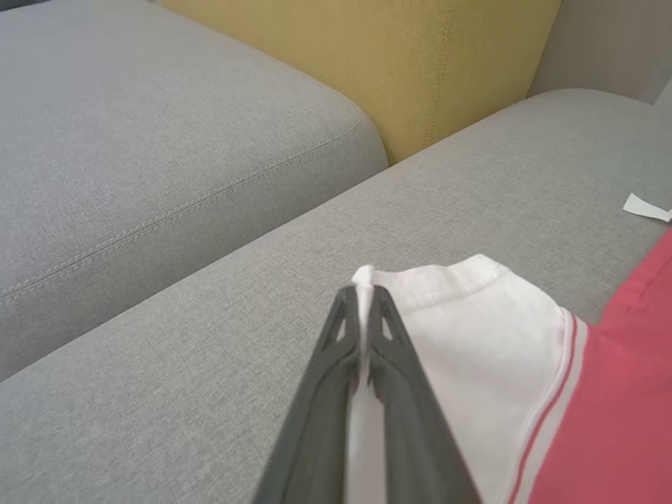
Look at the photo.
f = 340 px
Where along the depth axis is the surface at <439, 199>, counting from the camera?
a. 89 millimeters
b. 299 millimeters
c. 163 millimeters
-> b
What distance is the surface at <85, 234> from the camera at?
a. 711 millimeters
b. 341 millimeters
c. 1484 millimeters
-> b
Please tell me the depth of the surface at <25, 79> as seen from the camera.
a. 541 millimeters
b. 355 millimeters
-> a
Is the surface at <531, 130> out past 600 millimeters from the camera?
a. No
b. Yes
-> a
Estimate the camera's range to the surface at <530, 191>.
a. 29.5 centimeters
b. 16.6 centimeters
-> a
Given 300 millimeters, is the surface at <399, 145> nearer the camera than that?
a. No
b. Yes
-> a
